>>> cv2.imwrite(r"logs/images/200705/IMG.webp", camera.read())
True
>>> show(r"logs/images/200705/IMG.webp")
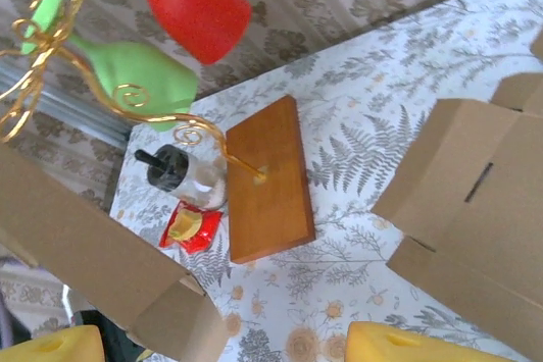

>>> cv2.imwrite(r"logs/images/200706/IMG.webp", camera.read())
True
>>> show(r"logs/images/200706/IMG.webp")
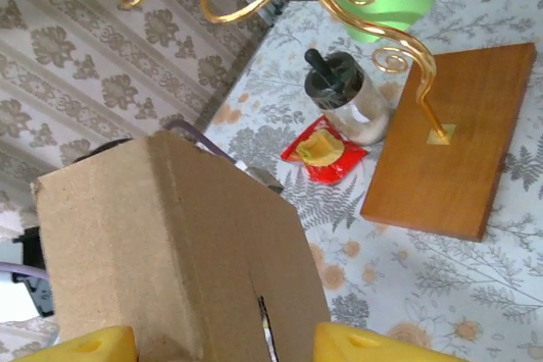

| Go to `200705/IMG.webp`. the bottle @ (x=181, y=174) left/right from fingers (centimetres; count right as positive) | -4.9 |
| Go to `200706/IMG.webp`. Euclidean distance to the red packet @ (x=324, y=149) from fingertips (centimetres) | 44.3 |
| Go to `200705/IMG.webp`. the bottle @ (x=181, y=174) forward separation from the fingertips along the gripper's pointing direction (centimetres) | 42.2 |
